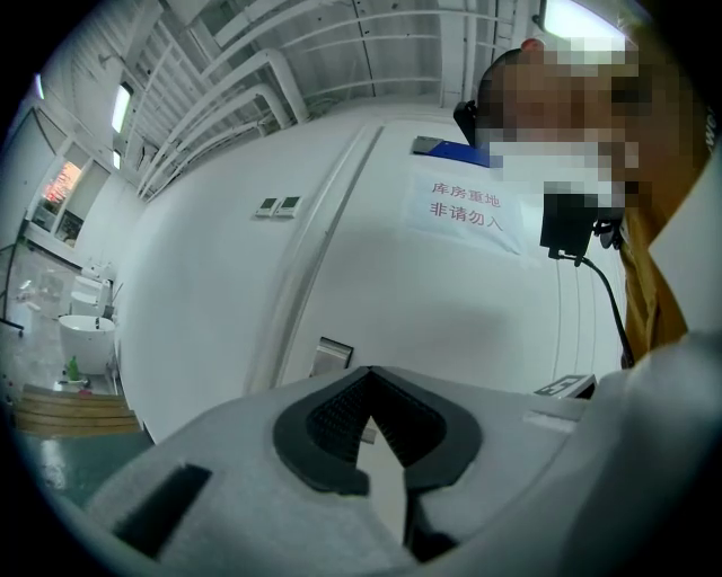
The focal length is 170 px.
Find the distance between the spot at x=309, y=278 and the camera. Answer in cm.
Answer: 39.1 centimeters
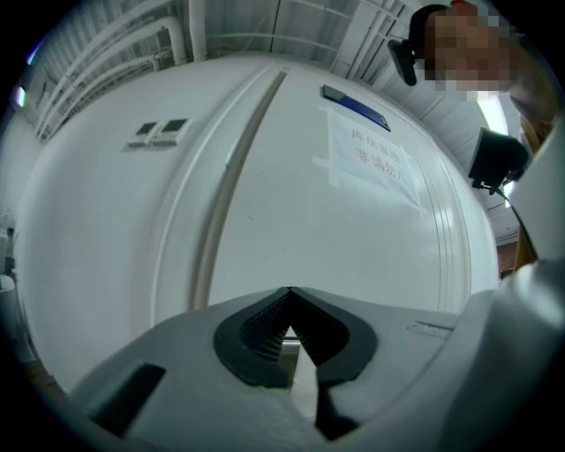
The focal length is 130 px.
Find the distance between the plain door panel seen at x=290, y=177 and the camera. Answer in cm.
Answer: 21.4 centimeters
